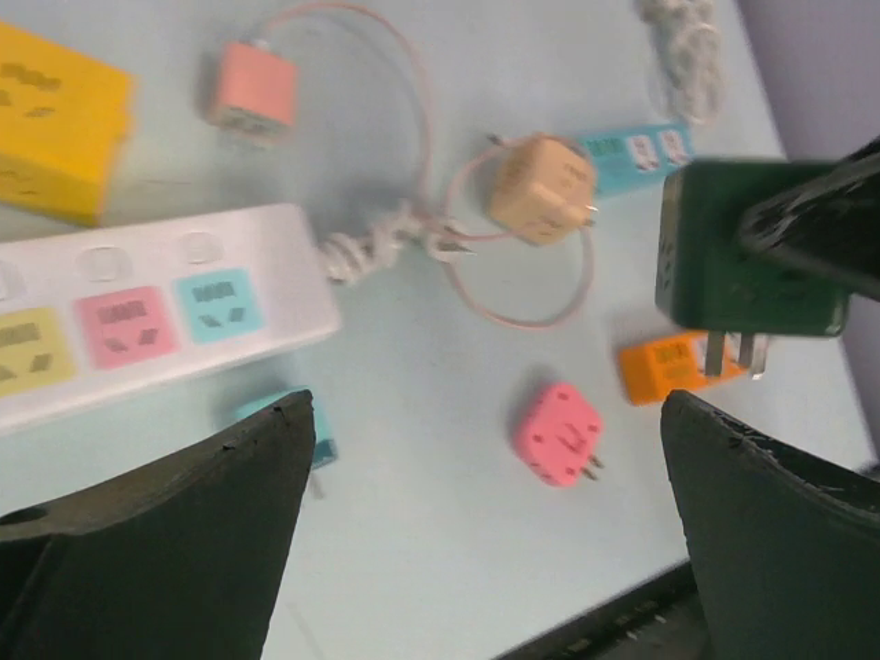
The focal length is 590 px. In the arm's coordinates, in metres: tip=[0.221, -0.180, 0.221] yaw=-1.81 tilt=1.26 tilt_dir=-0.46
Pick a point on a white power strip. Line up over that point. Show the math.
White power strip: pixel (61, 322)
Going straight down, the gripper lands at: (264, 470)
Offset right in the picture ≈ -0.101 m
Offset up in the picture ≈ 0.057 m
Picture right, in the arm's axes = (cos(yaw), sin(yaw)) = (cos(-1.81), sin(-1.81)) = (-0.237, -0.972)
Picture up, in the arm's axes = (-sin(yaw), cos(yaw)) = (0.972, -0.237)
Move = offset right × picture right + offset up × picture up = -0.101 × (-0.237, -0.972) + 0.057 × (0.972, -0.237) = (0.079, 0.085) m
New position = tip + move = (0.221, -0.180) + (0.079, 0.085) = (0.300, -0.095) m
Length of the move = √(0.079² + 0.085²) = 0.116 m
Lined up already (within 0.02 m)? 0.116 ≥ 0.02, so no
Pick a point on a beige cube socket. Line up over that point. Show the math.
Beige cube socket: pixel (546, 178)
Going straight down, the gripper lands at: (264, 470)
Offset right in the picture ≈ 0.153 m
Offset up in the picture ≈ 0.203 m
Picture right, in the arm's axes = (cos(yaw), sin(yaw)) = (cos(-1.81), sin(-1.81)) = (-0.237, -0.972)
Picture up, in the arm's axes = (-sin(yaw), cos(yaw)) = (0.972, -0.237)
Move = offset right × picture right + offset up × picture up = 0.153 × (-0.237, -0.972) + 0.203 × (0.972, -0.237) = (0.161, -0.197) m
New position = tip + move = (0.221, -0.180) + (0.161, -0.197) = (0.382, -0.377) m
Length of the move = √(0.161² + (-0.197)²) = 0.254 m
Lined up already (within 0.02 m)? 0.254 ≥ 0.02, so no
